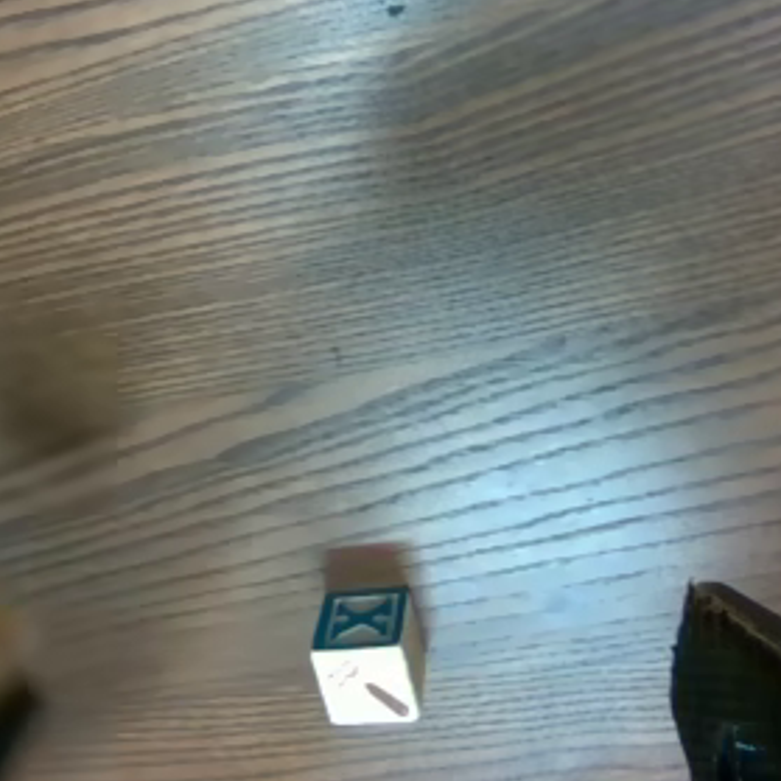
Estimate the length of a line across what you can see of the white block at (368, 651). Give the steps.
Actual span ≈ 4.1 cm
Opposite edges: (368, 592), (368, 723)
Apparent span = 723 - 592 = 131 px
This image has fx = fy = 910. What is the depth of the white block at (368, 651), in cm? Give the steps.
Depth = focal length · actual span / apparent span = 910 · 4.1 / 131 = 28.5 cm
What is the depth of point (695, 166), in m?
0.239
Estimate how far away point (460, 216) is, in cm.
25.7
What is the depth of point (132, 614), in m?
0.337
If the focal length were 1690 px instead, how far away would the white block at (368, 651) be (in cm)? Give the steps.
Depth = focal length · actual span / apparent span = 1690 · 4.1 / 131 = 52.9 cm
